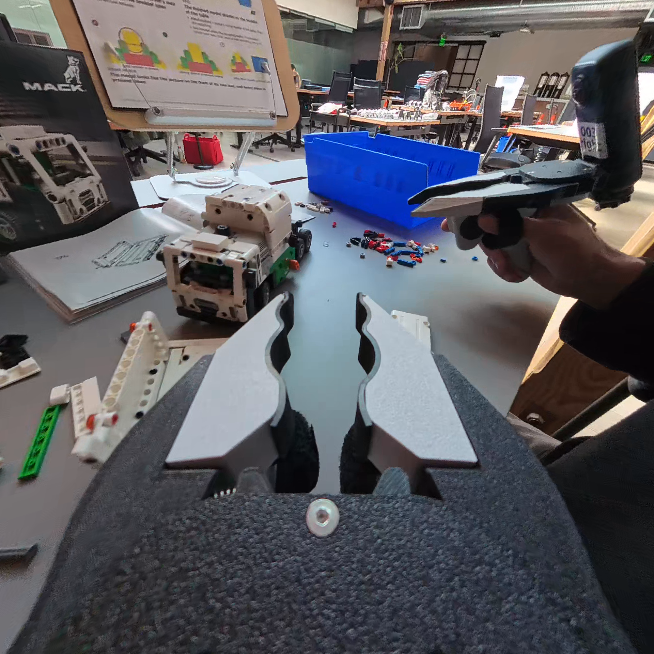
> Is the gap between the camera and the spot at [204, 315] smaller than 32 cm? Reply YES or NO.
YES
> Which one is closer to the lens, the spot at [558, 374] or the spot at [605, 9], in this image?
the spot at [558, 374]
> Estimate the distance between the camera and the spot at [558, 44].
approx. 499.9 cm
